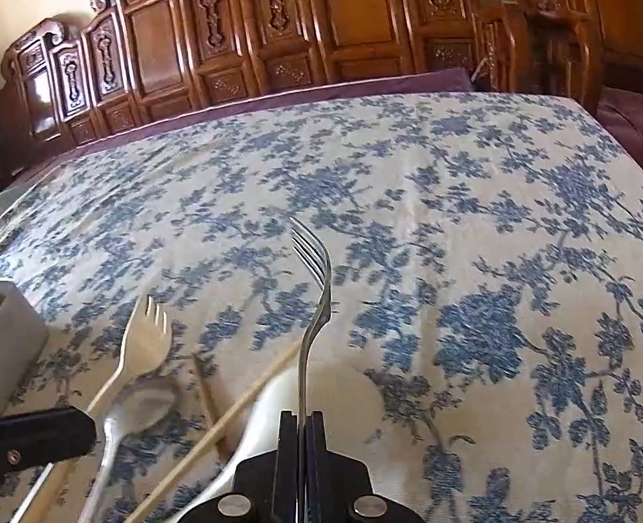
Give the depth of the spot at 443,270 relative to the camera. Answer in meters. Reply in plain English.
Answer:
It's about 0.245 m away.
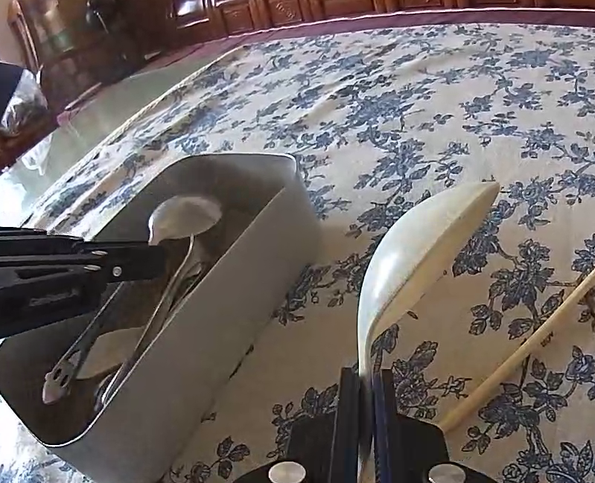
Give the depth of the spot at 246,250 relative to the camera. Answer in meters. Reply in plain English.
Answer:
It's about 0.227 m away.
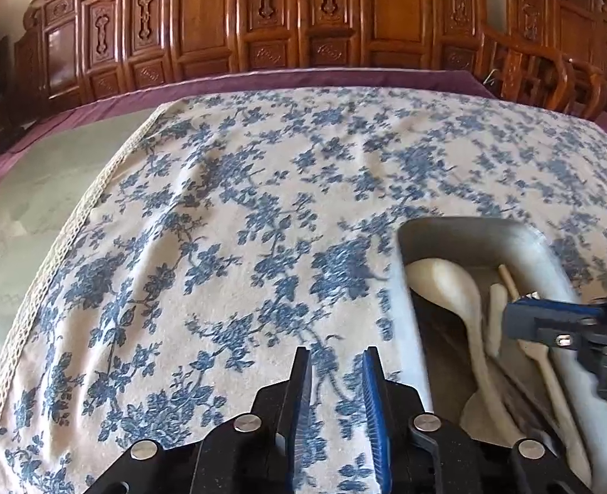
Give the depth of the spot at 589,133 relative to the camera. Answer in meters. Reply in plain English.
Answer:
It's about 0.514 m away.
